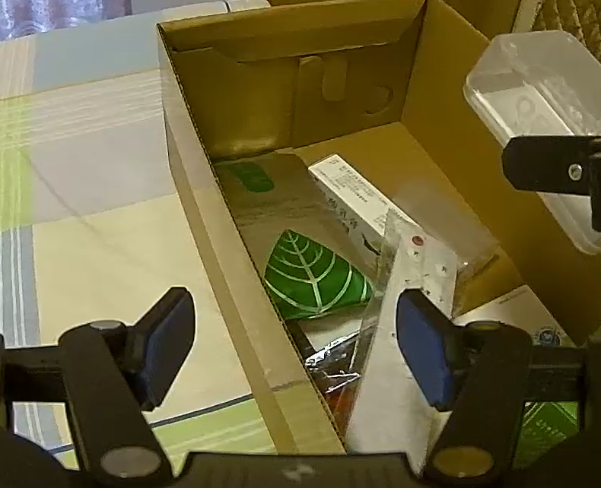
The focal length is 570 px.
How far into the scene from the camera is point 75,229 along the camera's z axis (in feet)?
1.264

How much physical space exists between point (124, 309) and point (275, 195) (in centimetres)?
12.1

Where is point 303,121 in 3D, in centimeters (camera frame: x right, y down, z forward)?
(0.2, -9.6, 43.9)

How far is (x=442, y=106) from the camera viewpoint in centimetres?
42.6

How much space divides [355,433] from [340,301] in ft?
0.293

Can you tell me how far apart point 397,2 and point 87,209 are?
27.4 cm

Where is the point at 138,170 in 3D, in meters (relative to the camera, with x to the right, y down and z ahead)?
(-0.127, -0.055, 0.429)

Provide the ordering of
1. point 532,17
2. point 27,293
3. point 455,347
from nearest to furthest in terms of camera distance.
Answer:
point 455,347, point 27,293, point 532,17

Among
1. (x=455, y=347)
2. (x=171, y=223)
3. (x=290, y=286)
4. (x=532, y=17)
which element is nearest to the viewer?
(x=455, y=347)

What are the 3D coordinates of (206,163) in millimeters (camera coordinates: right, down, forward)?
(-43, -37, 256)

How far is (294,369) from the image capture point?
0.200 metres

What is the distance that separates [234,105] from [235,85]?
0.017 m

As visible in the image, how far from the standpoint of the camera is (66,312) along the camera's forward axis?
0.342 m

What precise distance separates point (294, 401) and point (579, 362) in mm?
140

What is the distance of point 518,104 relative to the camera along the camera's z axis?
0.189 m

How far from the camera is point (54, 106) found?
469 mm

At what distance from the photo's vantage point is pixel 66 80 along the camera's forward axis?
49.4 cm

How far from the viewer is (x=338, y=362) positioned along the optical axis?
0.973 ft

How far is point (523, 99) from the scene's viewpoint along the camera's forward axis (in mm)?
188

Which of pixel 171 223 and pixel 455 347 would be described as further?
pixel 171 223

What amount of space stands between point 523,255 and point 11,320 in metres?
0.347

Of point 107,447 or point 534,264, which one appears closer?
point 107,447

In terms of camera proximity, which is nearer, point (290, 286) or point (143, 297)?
point (290, 286)
